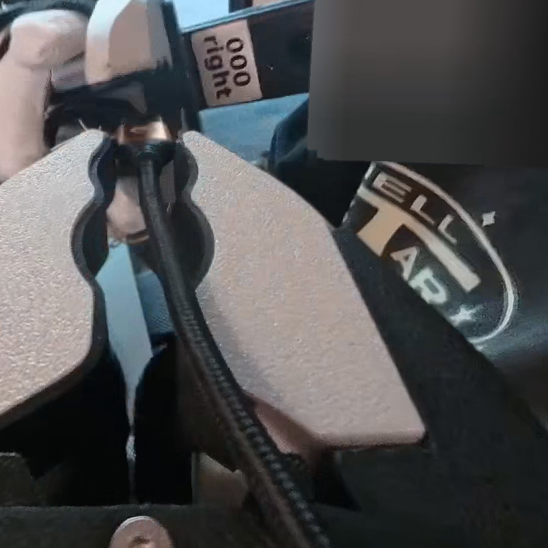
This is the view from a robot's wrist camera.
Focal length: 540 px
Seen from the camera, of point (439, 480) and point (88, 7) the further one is point (88, 7).
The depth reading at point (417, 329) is three inches.
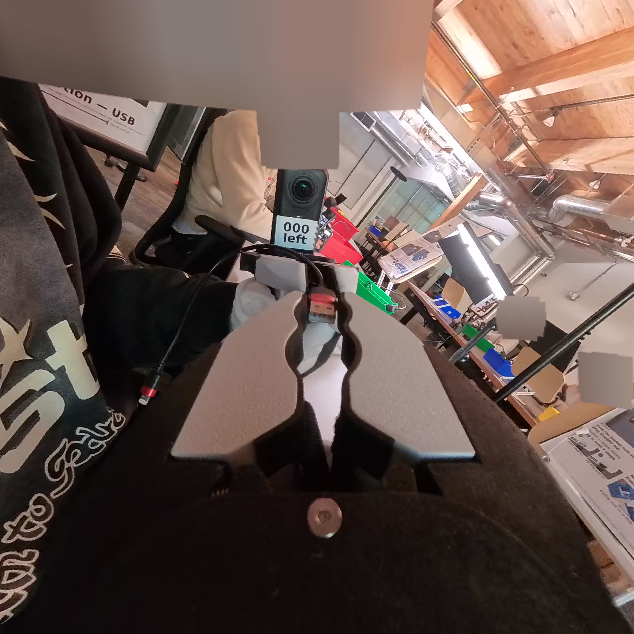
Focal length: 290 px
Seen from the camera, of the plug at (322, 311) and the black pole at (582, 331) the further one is the black pole.
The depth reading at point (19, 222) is eight inches.
